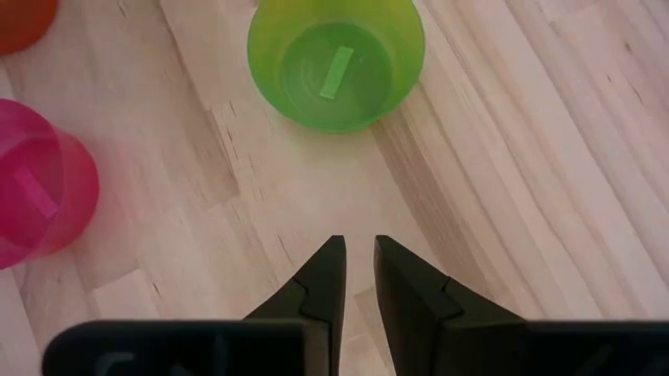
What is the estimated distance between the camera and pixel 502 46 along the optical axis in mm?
274

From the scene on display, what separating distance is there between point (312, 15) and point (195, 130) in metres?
0.133

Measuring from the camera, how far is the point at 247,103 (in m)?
0.272

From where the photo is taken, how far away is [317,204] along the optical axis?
0.261m

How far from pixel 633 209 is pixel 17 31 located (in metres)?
0.508

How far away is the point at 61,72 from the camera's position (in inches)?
11.04

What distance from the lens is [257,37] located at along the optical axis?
24.4 cm

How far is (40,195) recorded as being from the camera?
0.264 m

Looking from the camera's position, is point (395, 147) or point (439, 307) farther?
point (395, 147)

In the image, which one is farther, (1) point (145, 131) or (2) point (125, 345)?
(1) point (145, 131)

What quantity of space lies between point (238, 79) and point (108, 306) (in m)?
0.203

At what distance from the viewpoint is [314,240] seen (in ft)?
0.845

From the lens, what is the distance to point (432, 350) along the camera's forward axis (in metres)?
0.063

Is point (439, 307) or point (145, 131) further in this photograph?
point (145, 131)

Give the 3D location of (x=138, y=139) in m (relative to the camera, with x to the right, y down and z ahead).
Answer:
(-0.156, -0.041, 0.271)

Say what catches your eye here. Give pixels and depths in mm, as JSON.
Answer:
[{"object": "green bowl", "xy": [337, 63], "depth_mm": 274}]

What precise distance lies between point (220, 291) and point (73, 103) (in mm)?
197

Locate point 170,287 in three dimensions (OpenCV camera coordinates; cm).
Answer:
(-12.2, 7.4, 25.5)
